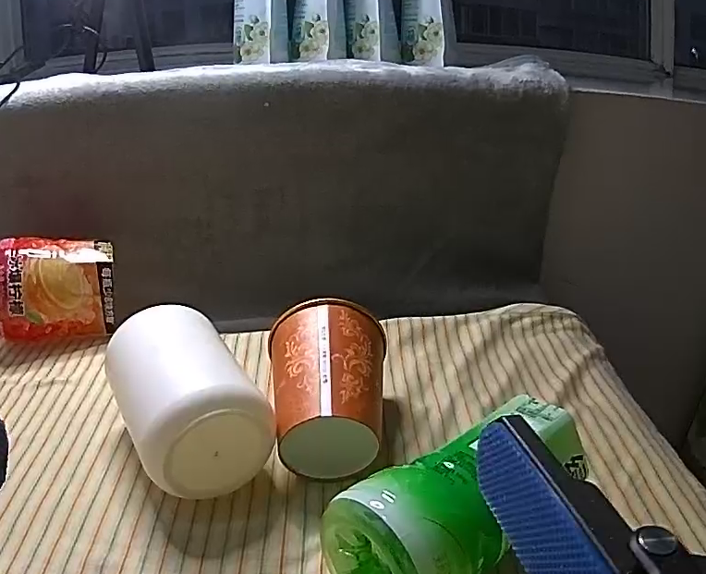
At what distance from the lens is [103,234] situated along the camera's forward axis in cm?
45.1

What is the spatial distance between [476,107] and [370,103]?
8.9cm

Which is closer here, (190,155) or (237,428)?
(237,428)

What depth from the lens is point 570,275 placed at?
1.724ft

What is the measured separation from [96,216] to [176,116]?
111 millimetres

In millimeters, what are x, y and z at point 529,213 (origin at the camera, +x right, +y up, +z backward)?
(160, 64, -494)

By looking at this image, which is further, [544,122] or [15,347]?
[544,122]

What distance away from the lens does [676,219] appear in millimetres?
513

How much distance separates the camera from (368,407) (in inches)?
11.15

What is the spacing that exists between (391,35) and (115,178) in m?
0.345

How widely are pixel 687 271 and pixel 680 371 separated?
0.133 m

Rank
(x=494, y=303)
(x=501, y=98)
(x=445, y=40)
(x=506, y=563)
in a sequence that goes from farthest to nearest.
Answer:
1. (x=445, y=40)
2. (x=494, y=303)
3. (x=501, y=98)
4. (x=506, y=563)

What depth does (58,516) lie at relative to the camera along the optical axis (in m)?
0.252

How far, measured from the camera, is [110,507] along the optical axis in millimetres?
263

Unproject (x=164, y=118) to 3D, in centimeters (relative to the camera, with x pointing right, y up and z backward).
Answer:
(-14.7, 13.4, -42.2)

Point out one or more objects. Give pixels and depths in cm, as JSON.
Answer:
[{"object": "green bottle", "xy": [438, 519], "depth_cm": 19.4}, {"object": "orange snack can", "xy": [51, 289], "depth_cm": 37.8}, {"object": "white jar", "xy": [189, 409], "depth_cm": 24.8}, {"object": "grey cushion", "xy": [235, 187], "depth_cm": 45.2}]

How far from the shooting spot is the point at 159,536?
250 millimetres

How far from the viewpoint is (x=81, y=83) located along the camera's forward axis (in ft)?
1.345
